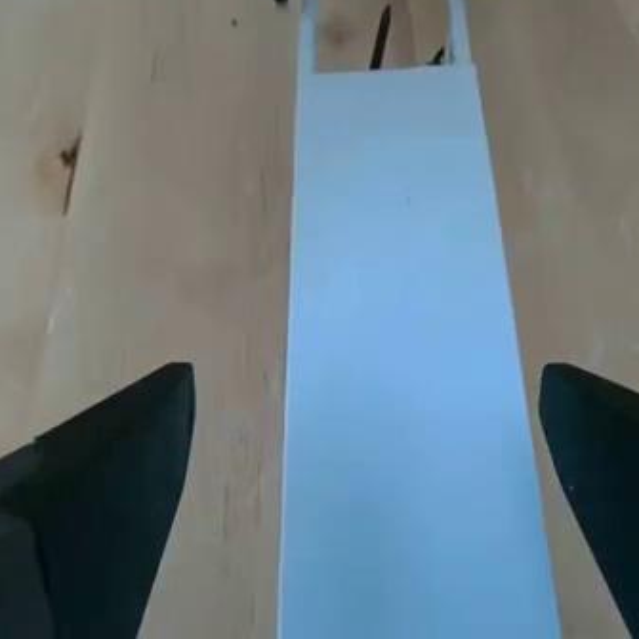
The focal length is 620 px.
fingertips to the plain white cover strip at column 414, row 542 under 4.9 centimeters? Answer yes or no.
Yes.
